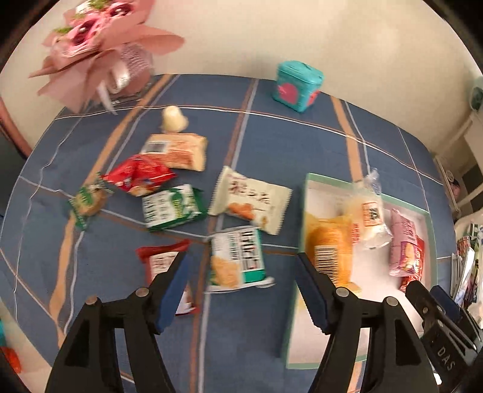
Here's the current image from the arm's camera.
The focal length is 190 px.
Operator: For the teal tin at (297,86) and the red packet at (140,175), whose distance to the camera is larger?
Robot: teal tin
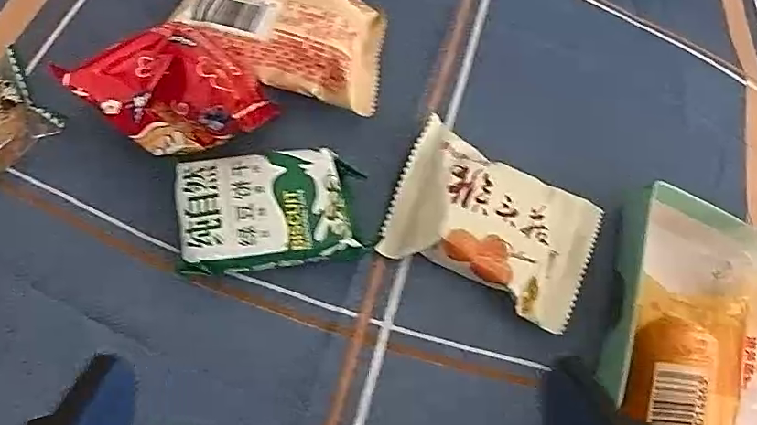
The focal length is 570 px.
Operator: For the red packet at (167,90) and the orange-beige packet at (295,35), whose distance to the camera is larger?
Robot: orange-beige packet
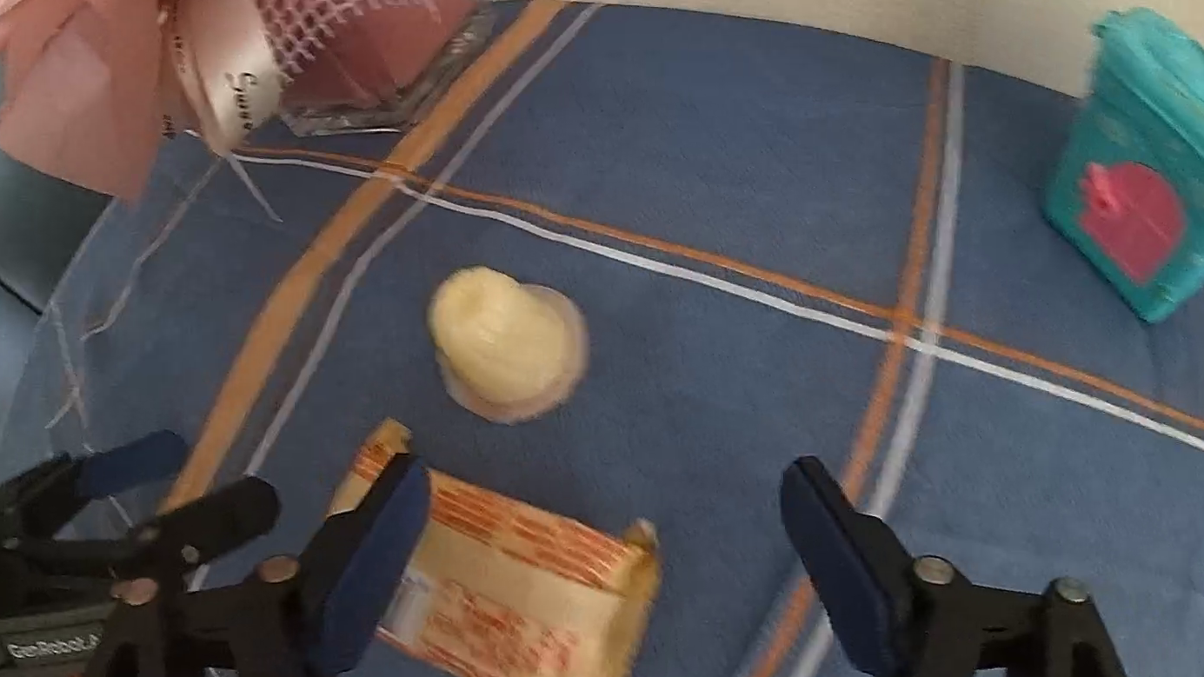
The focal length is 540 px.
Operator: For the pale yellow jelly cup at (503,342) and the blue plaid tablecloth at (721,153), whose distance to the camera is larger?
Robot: blue plaid tablecloth
